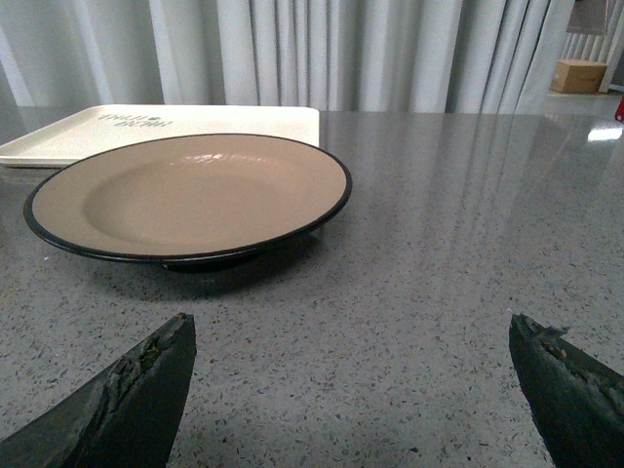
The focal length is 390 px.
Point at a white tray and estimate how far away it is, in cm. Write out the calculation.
Location: (100, 129)
Edge pixels: (11, 142), (318, 116)
Size in pixels = √((318 - 11)² + (142 - 116)²) = 308 px
Real size ≈ 41.6 cm
Depth = focal length · real size / size in pixels = 390 · 41.6 / 308 = 52.7 cm
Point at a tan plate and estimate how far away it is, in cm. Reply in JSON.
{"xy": [198, 197], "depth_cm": 32.3}
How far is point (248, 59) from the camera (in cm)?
66.4
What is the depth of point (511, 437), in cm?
16.6
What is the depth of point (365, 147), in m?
0.52
